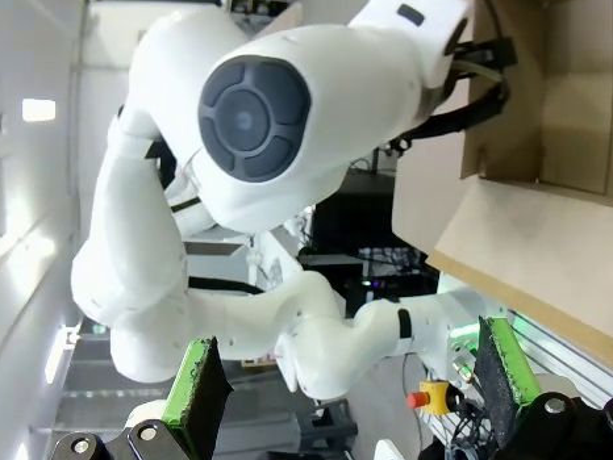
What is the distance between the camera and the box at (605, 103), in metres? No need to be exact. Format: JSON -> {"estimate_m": 0.5}
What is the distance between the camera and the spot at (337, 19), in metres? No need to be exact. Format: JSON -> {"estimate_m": 3.4}
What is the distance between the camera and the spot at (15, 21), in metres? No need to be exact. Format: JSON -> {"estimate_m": 3.1}
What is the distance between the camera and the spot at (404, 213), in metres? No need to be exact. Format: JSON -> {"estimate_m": 1.0}
